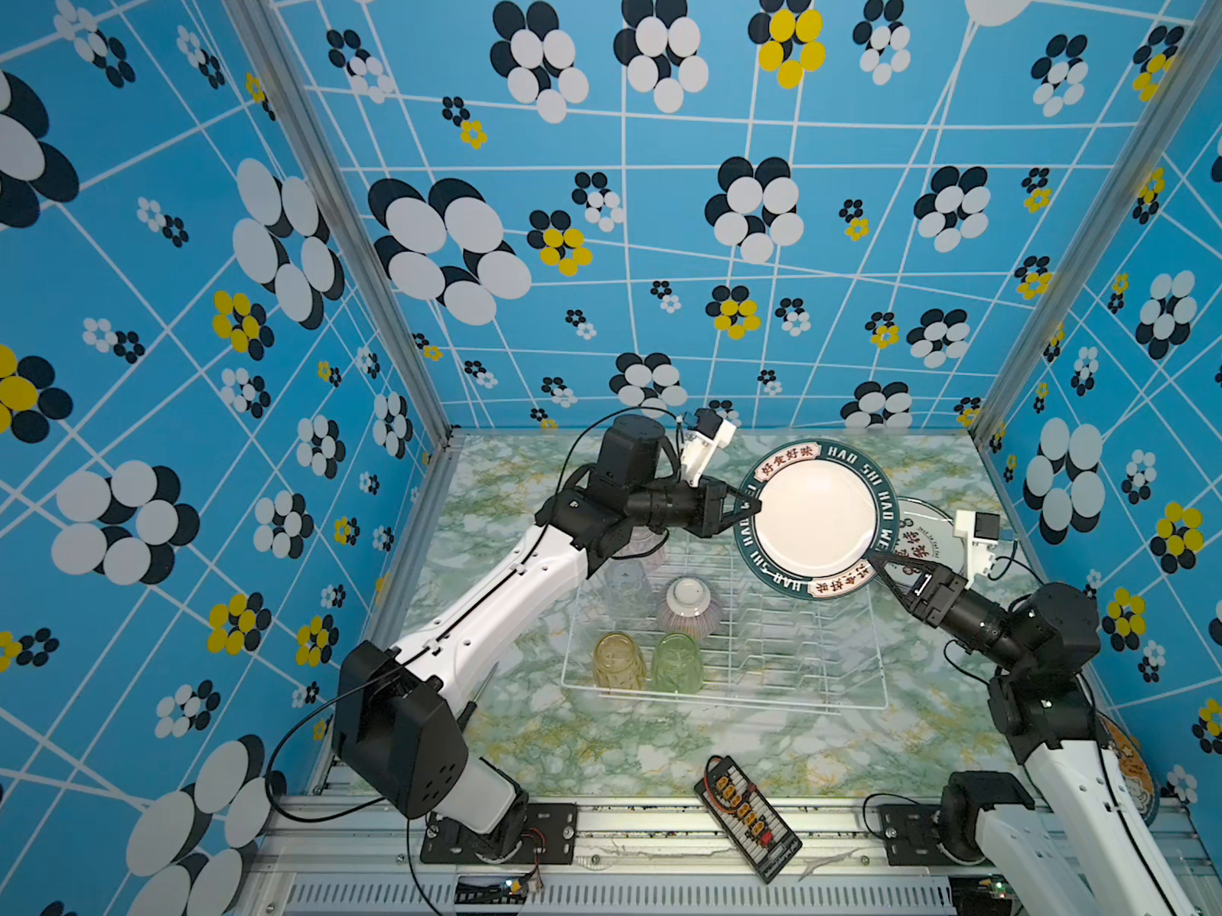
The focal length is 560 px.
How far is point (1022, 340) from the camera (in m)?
1.07
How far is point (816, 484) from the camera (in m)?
0.70
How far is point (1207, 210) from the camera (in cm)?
73.4
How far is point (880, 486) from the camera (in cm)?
67.9
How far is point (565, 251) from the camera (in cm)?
95.9
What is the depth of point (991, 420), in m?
1.20
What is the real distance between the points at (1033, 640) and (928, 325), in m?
0.69
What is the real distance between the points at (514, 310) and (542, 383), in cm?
17.4
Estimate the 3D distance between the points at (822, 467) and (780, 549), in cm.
11.5
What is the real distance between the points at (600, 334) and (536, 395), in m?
0.22
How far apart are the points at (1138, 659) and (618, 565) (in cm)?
79.4
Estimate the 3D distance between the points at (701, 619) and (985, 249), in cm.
77.5
